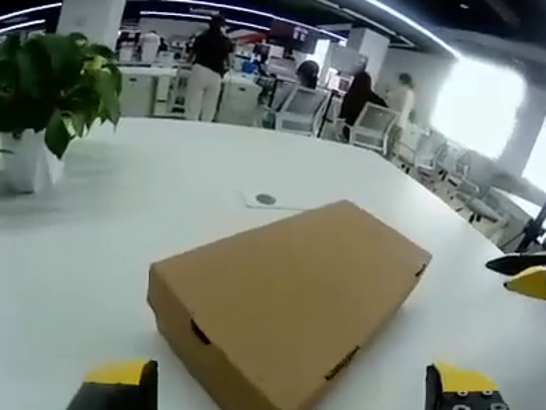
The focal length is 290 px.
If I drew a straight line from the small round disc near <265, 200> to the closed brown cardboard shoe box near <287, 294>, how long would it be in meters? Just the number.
0.349

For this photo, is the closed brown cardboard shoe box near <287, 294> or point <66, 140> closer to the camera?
closed brown cardboard shoe box near <287, 294>

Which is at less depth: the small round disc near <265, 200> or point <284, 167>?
small round disc near <265, 200>

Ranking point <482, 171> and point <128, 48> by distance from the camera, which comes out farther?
point <128, 48>

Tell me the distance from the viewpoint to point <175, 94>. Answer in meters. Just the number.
2.685

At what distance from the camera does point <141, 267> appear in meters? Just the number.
0.329

